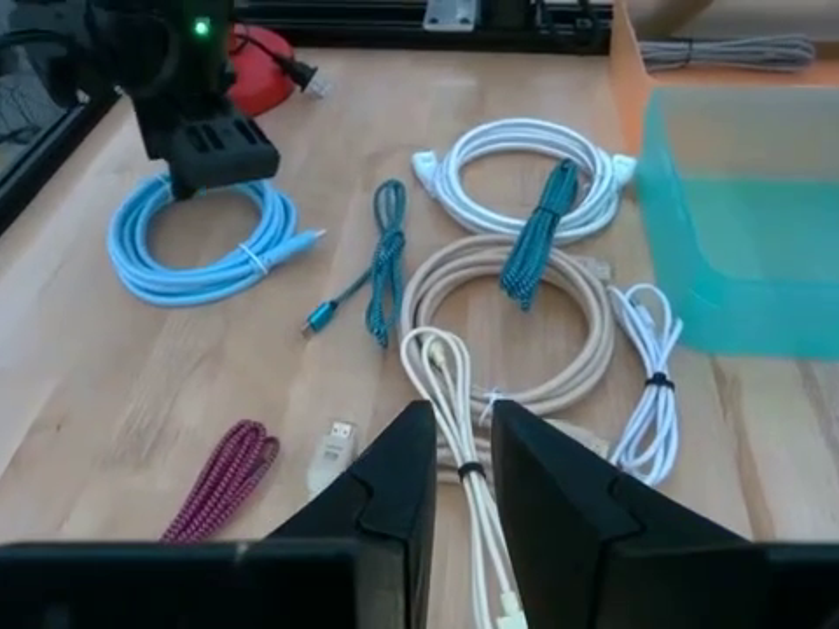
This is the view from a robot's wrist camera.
**In the wrist view, how should the gripper be shifted to sit in line with the teal bin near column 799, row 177?**
right 281 mm and up 13 mm

**distance from camera to the teal bin?**
417 mm

